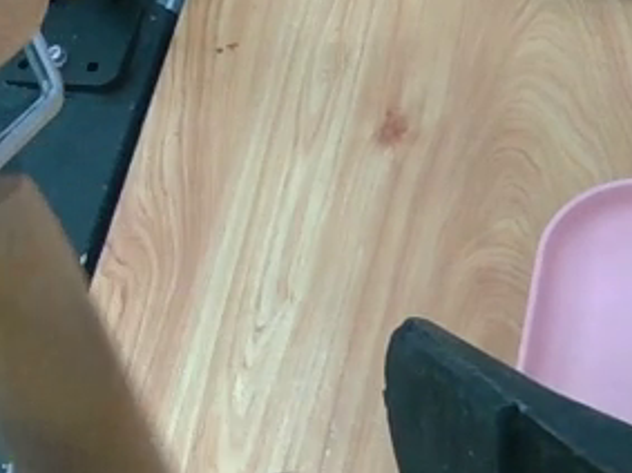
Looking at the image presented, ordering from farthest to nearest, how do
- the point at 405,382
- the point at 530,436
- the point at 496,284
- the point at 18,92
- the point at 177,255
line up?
the point at 18,92, the point at 177,255, the point at 496,284, the point at 405,382, the point at 530,436

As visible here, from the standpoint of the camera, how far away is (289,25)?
445mm

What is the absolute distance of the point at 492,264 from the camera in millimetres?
376

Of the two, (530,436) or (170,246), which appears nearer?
(530,436)

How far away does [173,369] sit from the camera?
15.20 inches

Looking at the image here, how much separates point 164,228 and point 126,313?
0.134ft

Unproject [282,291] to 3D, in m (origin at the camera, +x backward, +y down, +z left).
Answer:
(-0.389, 0.022, 0.015)

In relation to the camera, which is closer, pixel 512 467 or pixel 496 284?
pixel 512 467

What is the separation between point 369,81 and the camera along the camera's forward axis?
1.387 ft

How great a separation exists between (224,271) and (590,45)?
17.2 centimetres

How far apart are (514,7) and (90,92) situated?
0.195 m

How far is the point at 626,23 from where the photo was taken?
406 mm

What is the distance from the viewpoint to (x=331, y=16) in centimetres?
44.2

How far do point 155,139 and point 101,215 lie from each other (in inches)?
1.70

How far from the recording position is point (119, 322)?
0.400 meters

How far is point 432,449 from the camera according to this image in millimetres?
126

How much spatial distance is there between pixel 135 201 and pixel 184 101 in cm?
5.4

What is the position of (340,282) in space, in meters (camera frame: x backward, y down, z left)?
(-0.386, 0.018, -0.008)

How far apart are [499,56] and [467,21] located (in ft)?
0.077

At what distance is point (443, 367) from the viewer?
124mm

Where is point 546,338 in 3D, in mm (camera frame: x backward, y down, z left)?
(-357, 35, -78)

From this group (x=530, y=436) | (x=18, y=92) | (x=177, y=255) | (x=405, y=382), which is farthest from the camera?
(x=18, y=92)

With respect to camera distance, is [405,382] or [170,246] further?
[170,246]
